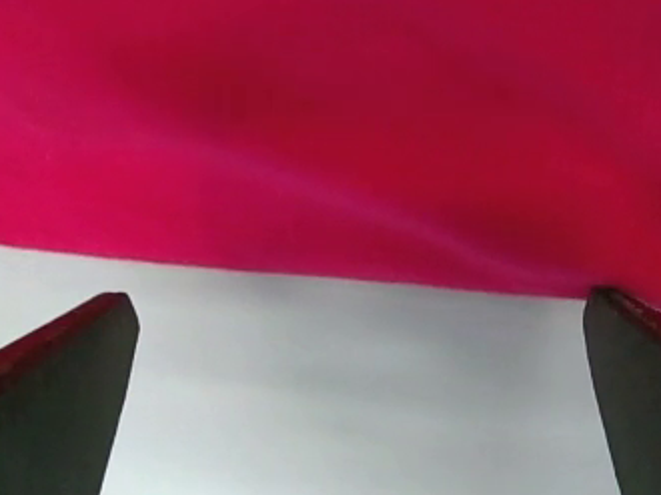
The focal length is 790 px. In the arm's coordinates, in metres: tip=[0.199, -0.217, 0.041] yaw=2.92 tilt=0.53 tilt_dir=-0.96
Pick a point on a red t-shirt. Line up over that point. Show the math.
Red t-shirt: at (555, 13)
Going straight down, the gripper lands at: (412, 232)
Error right in the image ≈ 0.025 m
Error up in the image ≈ 0.051 m
Image right, in the arm's axes = (cos(yaw), sin(yaw)) = (cos(2.92), sin(2.92)) = (-0.976, 0.220)
Image up, in the arm's axes = (-sin(yaw), cos(yaw)) = (-0.220, -0.976)
Move = error right × image right + error up × image up = 0.025 × (-0.976, 0.220) + 0.051 × (-0.220, -0.976) = (-0.036, -0.044) m
Goal = tip + move = (0.199, -0.217) + (-0.036, -0.044) = (0.163, -0.261) m
Distance to move = √((-0.036)² + (-0.044)²) = 0.057 m
Lined up to begin with (within 0.02 m)? 0.057 ≥ 0.02, so no
